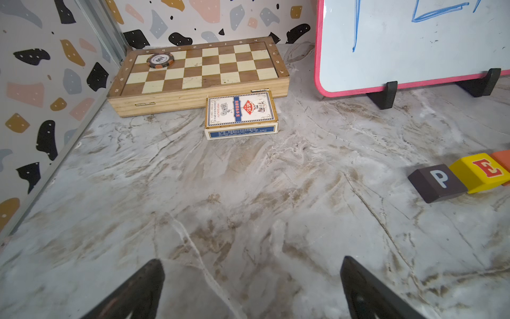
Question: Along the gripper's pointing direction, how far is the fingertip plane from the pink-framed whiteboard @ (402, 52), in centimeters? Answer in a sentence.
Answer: Looking down the gripper's axis, the fingertips are behind the pink-framed whiteboard @ (402, 52) by 18.7 centimeters.

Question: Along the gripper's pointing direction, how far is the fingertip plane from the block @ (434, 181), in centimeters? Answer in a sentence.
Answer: Looking down the gripper's axis, the fingertips are behind the block @ (434, 181) by 8.1 centimeters.

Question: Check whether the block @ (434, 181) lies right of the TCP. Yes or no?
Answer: Yes.

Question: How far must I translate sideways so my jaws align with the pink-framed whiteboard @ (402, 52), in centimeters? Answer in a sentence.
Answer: With respect to the gripper tips, the lateral displacement of the pink-framed whiteboard @ (402, 52) is 18.1 centimeters right.

